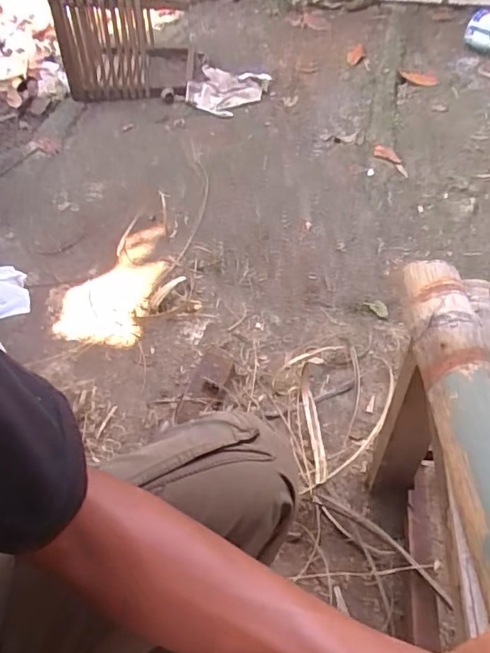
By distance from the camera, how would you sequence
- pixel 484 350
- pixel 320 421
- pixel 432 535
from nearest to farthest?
1. pixel 484 350
2. pixel 432 535
3. pixel 320 421

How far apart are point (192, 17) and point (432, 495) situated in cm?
185.1

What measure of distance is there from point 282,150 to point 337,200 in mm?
267

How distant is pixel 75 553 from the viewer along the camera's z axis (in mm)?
324

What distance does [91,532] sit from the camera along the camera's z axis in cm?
32.4

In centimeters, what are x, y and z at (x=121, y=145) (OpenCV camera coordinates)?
(-35.0, -51.1, 150.9)

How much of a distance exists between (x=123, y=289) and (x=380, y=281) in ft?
1.797

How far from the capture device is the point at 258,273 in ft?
3.797

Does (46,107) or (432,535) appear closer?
(432,535)

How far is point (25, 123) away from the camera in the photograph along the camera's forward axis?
1585 millimetres

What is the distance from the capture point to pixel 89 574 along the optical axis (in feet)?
1.063

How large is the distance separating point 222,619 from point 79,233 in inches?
44.20

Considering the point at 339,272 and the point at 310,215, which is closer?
the point at 339,272

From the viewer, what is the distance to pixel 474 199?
1244 mm

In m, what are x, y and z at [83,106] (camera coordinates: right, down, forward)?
(-0.494, -0.672, 1.633)

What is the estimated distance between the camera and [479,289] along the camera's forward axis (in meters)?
0.513

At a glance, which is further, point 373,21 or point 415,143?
point 373,21

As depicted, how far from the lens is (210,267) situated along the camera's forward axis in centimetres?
117.3

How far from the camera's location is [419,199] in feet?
4.174

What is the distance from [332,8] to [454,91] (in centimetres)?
67.0

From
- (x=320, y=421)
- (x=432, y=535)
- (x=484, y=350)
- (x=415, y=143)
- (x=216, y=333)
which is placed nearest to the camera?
(x=484, y=350)

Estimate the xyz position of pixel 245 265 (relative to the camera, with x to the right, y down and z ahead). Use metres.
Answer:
(0.001, -0.133, 1.170)

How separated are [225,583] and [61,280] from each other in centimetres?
96.6
